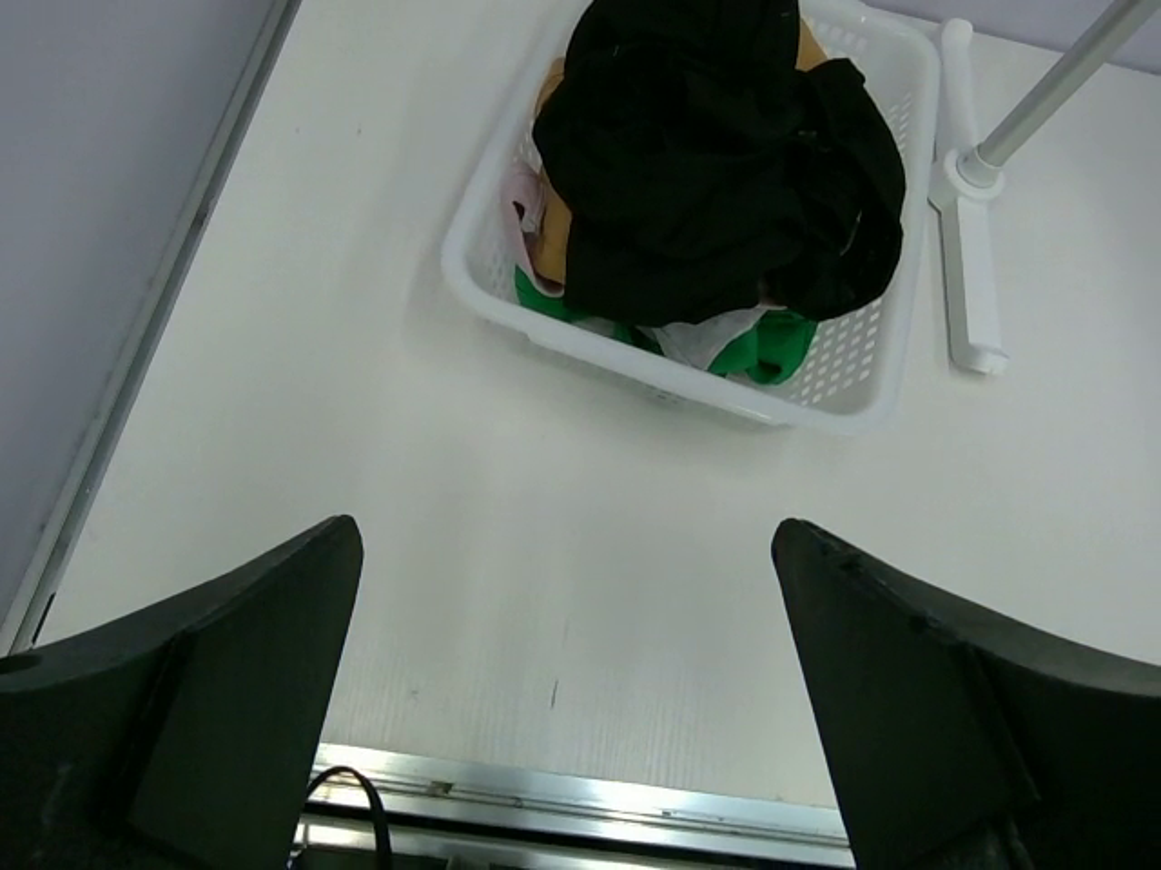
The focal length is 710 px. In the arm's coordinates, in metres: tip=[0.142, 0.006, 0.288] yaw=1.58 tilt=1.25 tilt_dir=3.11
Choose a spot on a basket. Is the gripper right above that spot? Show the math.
Basket: at (844, 388)
Spot straight below the gripper: (506, 655)
Error right in the image ~ 0.187 m
Error up in the image ~ 0.149 m
Image right, in the arm's axes = (cos(yaw), sin(yaw)) = (cos(1.58), sin(1.58)) = (-0.009, 1.000)
Image up, in the arm's axes = (-sin(yaw), cos(yaw)) = (-1.000, -0.009)
Move = error right * image right + error up * image up = 0.187 * (-0.009, 1.000) + 0.149 * (-1.000, -0.009) = (-0.151, 0.186) m
New position = tip + move = (0.142, 0.006) + (-0.151, 0.186) = (-0.009, 0.192) m
Length of the move = sqrt((-0.151)**2 + 0.186**2) = 0.240 m
Lined up (within 0.02 m)? 0.240 >= 0.02, so no
